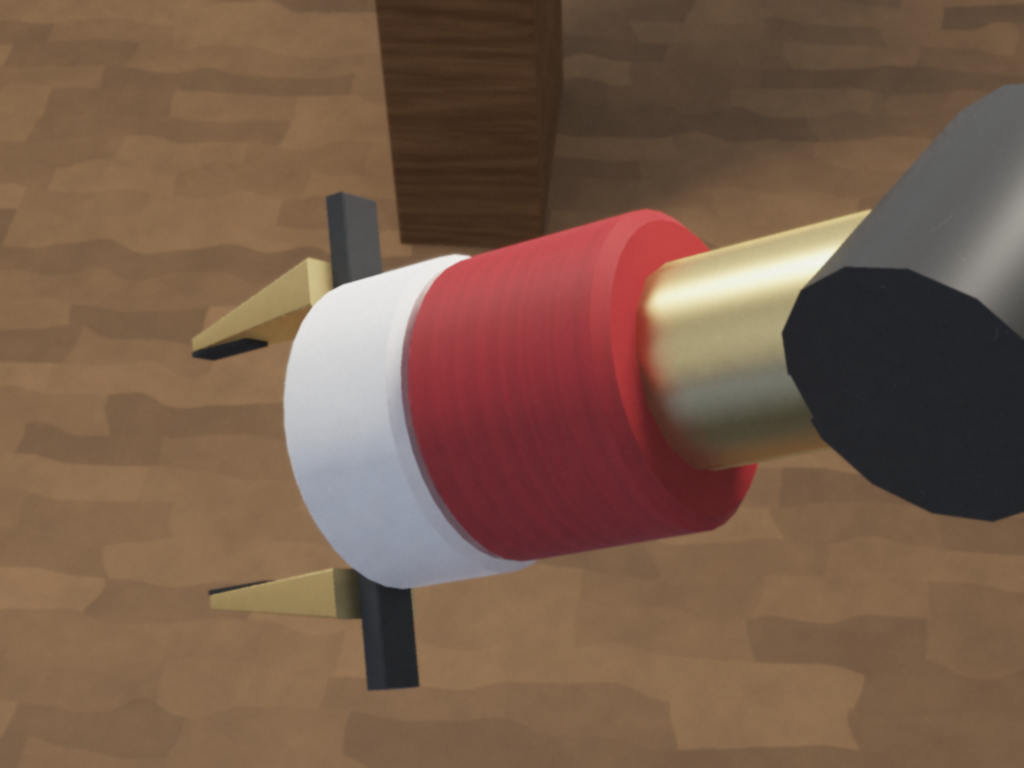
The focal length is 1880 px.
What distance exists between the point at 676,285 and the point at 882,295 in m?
0.06

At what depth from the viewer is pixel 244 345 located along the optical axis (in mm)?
482

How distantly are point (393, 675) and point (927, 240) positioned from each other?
0.569 feet

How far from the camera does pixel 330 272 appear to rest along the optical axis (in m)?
0.46

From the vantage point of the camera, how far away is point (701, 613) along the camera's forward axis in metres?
1.79

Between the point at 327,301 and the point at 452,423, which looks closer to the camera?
the point at 452,423

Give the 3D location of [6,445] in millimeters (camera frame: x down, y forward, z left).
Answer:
(65, 1979, 532)

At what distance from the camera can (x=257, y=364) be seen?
204.9cm

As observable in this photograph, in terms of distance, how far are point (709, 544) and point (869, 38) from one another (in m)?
0.87

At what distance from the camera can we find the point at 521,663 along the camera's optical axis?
5.782 feet

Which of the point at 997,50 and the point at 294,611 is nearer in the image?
the point at 294,611

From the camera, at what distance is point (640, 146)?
2.28 metres

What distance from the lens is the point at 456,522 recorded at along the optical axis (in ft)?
1.37

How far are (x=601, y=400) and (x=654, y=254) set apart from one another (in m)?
0.04

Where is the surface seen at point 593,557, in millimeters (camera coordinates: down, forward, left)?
(170, 1847, -80)

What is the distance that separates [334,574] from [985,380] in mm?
169

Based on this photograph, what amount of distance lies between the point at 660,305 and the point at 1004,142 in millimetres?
77

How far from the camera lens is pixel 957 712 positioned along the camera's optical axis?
170.8 cm

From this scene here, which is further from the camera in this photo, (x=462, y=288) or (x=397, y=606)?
(x=397, y=606)

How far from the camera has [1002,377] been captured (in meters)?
0.34

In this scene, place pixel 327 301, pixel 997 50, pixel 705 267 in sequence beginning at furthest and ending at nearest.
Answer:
pixel 997 50, pixel 327 301, pixel 705 267

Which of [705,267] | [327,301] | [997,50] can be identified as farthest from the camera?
[997,50]

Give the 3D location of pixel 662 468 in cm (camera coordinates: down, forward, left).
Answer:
(1.8, 39.1, -3.1)
